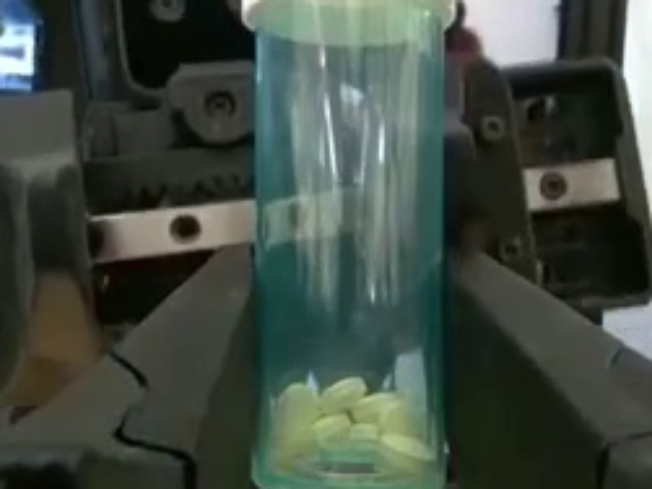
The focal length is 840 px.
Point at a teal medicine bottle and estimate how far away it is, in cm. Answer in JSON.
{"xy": [346, 219], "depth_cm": 9.6}
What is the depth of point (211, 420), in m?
0.066
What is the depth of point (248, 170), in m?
0.189
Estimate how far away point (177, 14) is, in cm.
20.9
